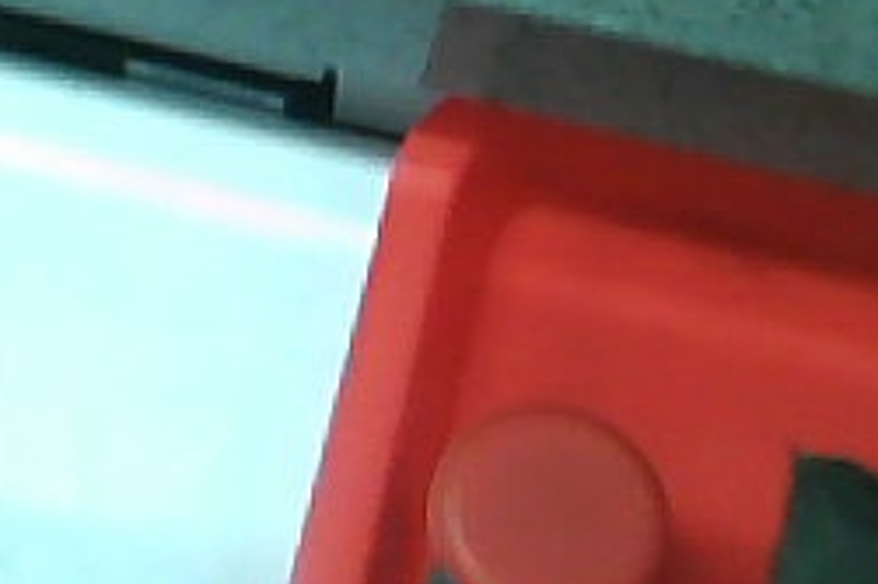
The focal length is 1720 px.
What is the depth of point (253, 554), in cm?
35.3
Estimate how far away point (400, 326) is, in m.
0.342
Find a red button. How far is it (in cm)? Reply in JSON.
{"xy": [550, 515], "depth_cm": 28.0}
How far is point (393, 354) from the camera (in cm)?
34.0
